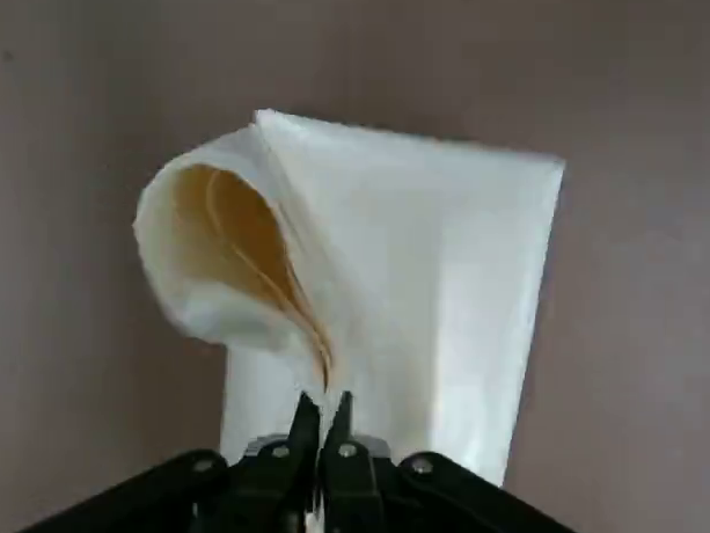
1. What's the z-distance of the folded cream-colored tablecloth seen at (x=386, y=275) from the camera? A rough figure will do.
about 258 millimetres
2. Could you estimate how far the spot at (x=37, y=283) is from the camera? A rough figure will do.
about 288 millimetres
3. Please compare the spot at (x=214, y=299) and the spot at (x=419, y=352) and say which is nearer to the camera.
the spot at (x=214, y=299)
4. How distant is the spot at (x=531, y=312) from the folded cream-colored tablecloth seen at (x=386, y=275)? A rough figure will do.
about 113 millimetres
